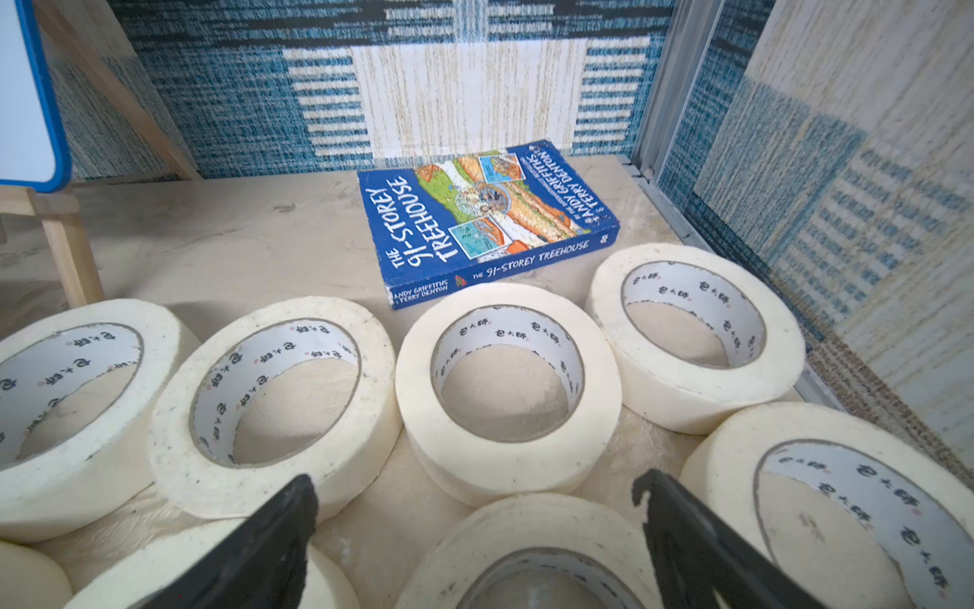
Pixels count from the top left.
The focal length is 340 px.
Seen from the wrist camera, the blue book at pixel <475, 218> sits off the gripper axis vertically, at 18 millimetres up.
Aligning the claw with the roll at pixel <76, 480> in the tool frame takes 177 millimetres to the left and 43 millimetres down.
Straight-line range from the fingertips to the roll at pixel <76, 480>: 186 millimetres.
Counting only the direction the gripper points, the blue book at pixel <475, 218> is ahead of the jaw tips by 222 millimetres.
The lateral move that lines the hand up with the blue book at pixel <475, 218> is 8 millimetres to the left.
